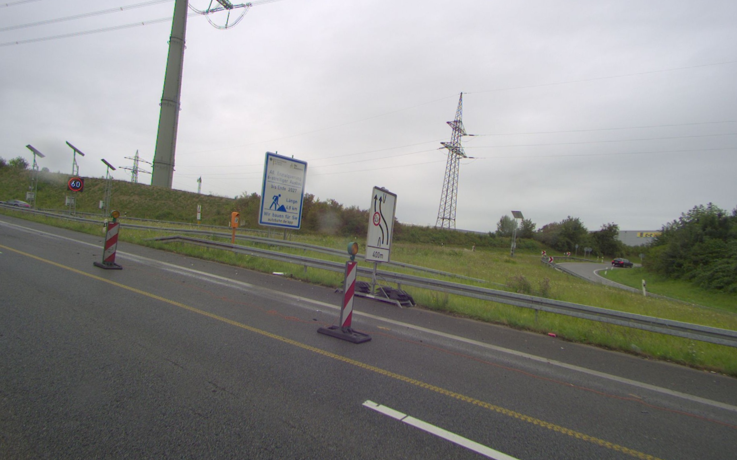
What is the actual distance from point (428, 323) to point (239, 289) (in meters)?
4.57

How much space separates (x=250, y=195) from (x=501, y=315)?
207 ft

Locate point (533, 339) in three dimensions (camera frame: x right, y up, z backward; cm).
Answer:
(348, -222, -829)

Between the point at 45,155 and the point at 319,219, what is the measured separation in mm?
34544

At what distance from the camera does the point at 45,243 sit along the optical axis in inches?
584

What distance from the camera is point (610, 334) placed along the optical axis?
8835mm

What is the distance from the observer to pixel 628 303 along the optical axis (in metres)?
14.8

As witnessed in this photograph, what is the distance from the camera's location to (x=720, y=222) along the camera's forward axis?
123ft

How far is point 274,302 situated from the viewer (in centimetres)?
866

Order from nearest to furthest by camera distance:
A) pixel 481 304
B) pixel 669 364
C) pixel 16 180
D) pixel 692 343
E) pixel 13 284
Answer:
1. pixel 13 284
2. pixel 669 364
3. pixel 692 343
4. pixel 481 304
5. pixel 16 180

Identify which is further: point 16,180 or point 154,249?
point 16,180

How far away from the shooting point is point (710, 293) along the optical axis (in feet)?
101

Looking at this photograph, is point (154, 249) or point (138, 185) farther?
point (138, 185)

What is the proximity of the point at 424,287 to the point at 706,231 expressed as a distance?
3964 cm

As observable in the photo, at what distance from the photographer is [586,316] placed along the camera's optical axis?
9238mm

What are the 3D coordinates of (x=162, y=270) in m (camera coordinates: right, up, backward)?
(-5.87, -1.13, -11.29)

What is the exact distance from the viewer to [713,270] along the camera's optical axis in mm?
33540

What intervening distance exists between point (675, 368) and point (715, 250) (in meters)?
37.6

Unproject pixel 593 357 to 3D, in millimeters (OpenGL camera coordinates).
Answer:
(4163, -2272, -7259)

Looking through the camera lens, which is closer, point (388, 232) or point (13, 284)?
point (13, 284)

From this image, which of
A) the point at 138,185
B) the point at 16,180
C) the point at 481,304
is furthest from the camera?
the point at 16,180

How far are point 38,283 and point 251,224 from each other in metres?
54.8

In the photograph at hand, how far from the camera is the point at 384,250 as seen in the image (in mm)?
11468
